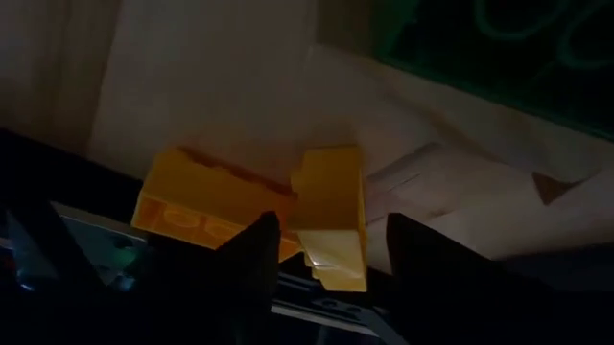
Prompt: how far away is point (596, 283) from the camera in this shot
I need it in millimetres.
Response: 144 millimetres

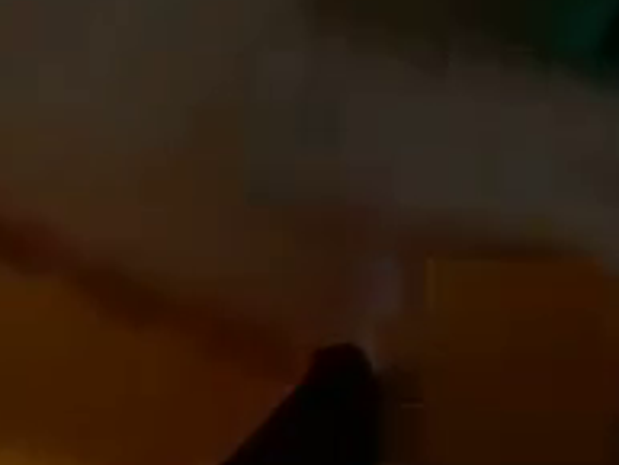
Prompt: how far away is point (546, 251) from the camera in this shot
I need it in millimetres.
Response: 105 millimetres

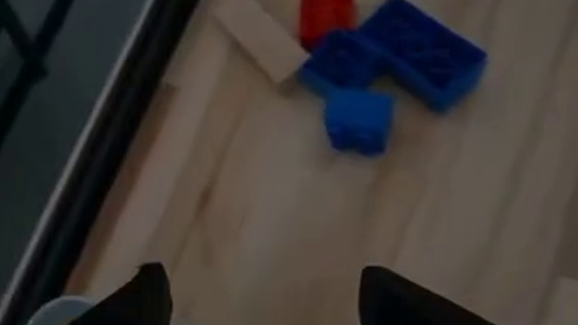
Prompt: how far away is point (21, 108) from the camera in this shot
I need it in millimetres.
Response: 1484 millimetres

